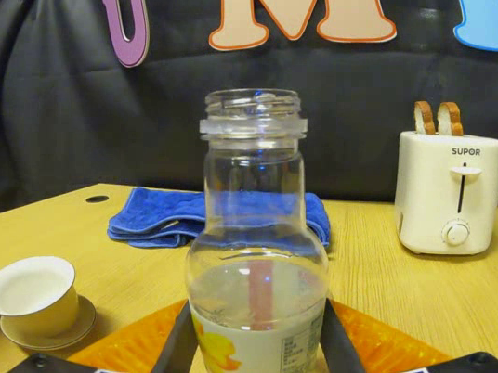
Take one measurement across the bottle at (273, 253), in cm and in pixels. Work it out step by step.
Physical size ≈ 5.5 cm
Opposite edges: (188, 253), (325, 253)
Apparent size = 325 − 188 = 137 px
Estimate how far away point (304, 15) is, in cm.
48.1
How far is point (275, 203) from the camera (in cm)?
10.3
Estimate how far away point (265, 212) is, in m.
0.103
